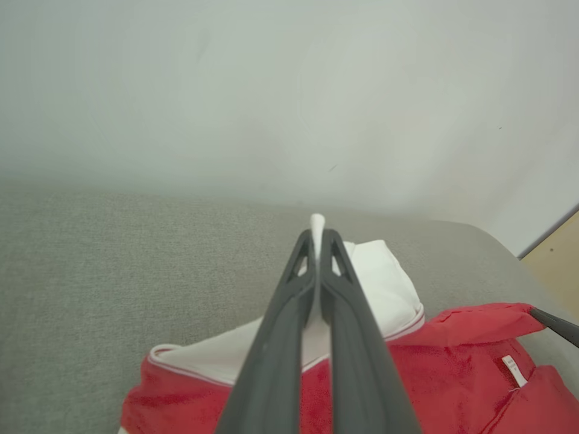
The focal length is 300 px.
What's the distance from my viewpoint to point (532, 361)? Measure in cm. 31.8 cm
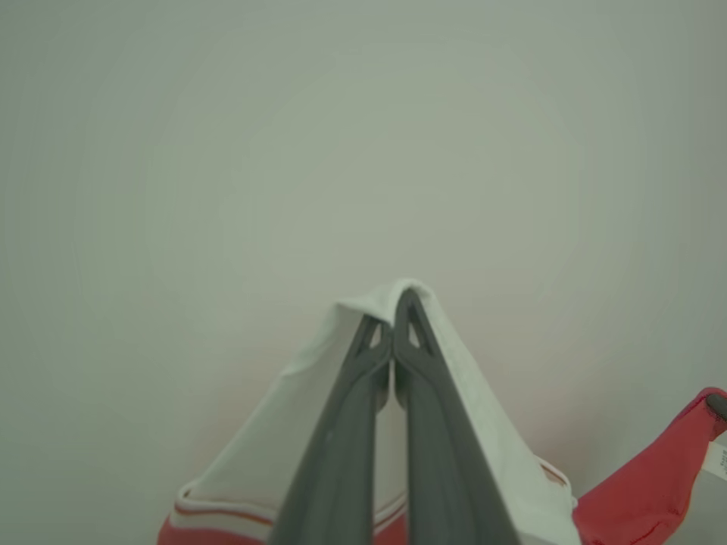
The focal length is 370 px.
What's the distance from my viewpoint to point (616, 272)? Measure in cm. 29.2 cm
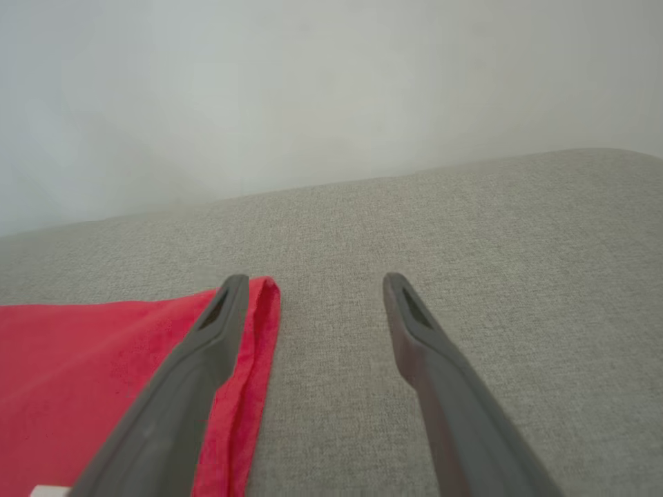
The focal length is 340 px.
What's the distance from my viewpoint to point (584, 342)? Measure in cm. 15.7 cm
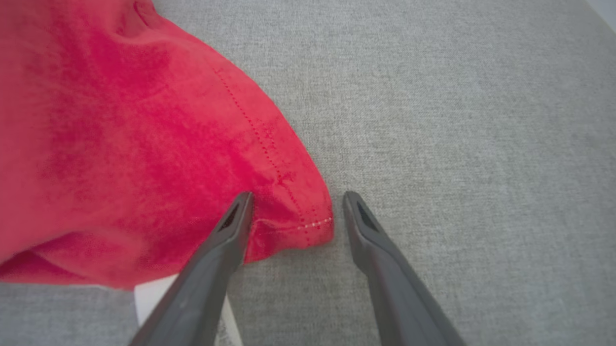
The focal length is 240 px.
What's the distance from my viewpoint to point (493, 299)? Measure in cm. 9.1 cm
